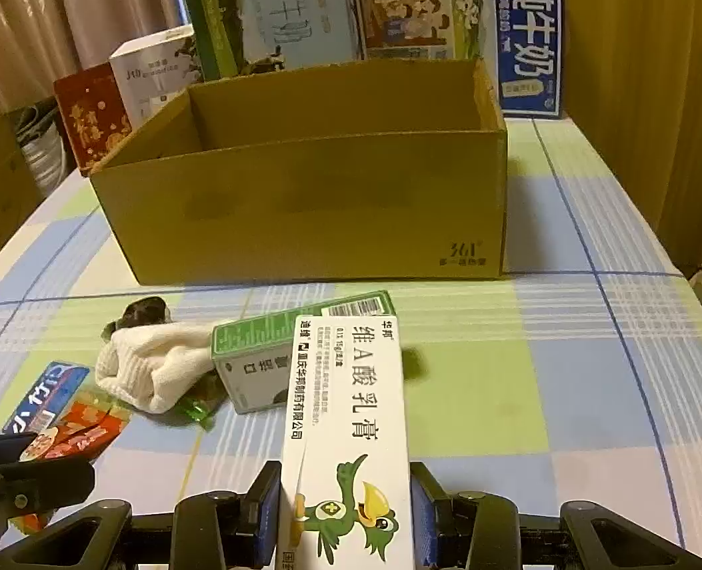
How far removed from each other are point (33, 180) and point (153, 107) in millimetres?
1020

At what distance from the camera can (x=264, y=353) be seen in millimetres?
295

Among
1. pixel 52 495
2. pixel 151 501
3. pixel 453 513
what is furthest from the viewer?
pixel 151 501

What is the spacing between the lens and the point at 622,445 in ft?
0.864

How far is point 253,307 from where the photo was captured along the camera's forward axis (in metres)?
0.415

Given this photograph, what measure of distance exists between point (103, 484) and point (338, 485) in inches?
9.57

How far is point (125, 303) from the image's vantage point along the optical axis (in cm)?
44.3

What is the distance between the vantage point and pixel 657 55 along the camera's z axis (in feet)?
2.147

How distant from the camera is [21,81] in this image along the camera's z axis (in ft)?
4.935

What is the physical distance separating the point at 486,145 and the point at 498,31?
1.248 feet

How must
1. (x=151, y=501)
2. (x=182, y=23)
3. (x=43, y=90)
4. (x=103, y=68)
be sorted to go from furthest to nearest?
(x=43, y=90), (x=182, y=23), (x=103, y=68), (x=151, y=501)

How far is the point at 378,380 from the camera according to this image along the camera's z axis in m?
0.149

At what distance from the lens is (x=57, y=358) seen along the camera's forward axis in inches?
15.56

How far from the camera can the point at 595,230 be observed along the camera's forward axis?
438 mm

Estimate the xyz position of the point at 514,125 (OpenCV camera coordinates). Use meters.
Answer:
(0.224, -0.226, 0.643)

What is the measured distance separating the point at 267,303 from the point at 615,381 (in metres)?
0.279

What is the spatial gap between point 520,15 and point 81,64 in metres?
1.496

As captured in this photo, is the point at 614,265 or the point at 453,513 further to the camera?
the point at 614,265

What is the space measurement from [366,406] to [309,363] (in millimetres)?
24

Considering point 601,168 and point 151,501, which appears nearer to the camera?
point 151,501

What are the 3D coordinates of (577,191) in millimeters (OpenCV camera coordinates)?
(242, -107, 496)

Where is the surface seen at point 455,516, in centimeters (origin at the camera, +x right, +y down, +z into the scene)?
(2.2, 4.6, 9.2)

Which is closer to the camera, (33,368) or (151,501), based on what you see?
(151,501)
